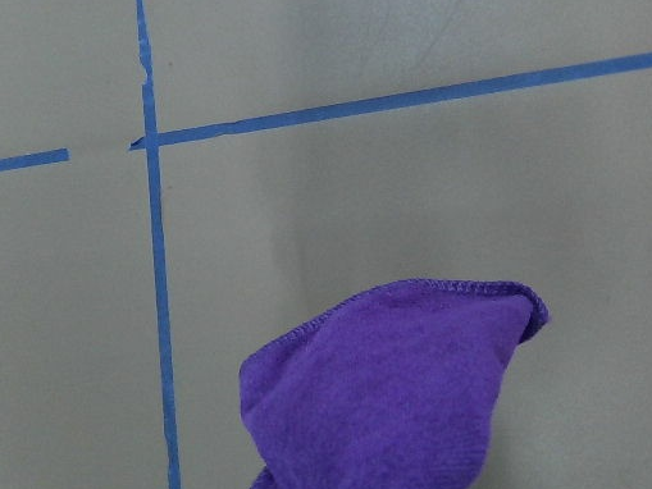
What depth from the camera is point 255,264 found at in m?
0.433

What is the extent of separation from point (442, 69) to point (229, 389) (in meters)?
0.274

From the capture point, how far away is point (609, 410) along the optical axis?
38.0 cm

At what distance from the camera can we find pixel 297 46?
43.5 cm

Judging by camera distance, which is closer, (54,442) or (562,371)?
(562,371)

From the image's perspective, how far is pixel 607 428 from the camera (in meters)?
0.380

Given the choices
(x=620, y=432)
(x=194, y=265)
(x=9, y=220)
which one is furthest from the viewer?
(x=9, y=220)

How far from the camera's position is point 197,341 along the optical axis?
439 mm

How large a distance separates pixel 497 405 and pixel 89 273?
1.037ft

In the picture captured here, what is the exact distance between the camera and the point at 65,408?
18.00 inches

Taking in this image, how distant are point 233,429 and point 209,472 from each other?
37mm

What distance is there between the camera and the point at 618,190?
1.267ft

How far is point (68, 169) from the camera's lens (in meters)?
0.468

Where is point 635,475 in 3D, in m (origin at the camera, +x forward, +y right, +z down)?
(0.376, 0.195, 0.146)

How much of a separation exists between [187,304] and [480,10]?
0.975ft

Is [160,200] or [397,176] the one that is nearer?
[397,176]

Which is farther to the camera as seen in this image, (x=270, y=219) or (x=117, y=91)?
(x=117, y=91)

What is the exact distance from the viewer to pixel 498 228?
0.400 metres

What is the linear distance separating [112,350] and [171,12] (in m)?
0.265

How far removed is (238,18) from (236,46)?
0.022 metres

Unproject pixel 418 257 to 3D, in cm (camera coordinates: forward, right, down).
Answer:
(41.0, 6.4, 0.9)

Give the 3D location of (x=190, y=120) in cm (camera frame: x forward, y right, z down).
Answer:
(45.0, -10.4, -9.4)

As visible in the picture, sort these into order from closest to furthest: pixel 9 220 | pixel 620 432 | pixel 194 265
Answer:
pixel 620 432 → pixel 194 265 → pixel 9 220
